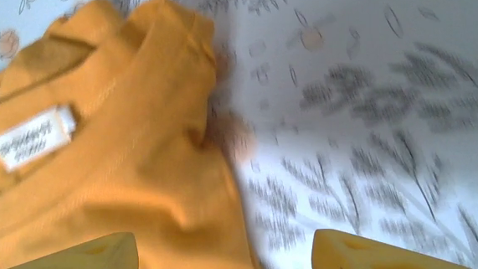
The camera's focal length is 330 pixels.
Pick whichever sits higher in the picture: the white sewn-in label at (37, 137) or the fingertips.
the white sewn-in label at (37, 137)

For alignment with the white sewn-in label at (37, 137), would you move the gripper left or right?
left

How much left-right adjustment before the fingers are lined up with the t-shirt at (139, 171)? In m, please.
0.036 m left

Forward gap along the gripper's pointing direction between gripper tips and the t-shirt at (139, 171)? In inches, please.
1.9 in

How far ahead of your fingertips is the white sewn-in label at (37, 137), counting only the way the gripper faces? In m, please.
0.062 m

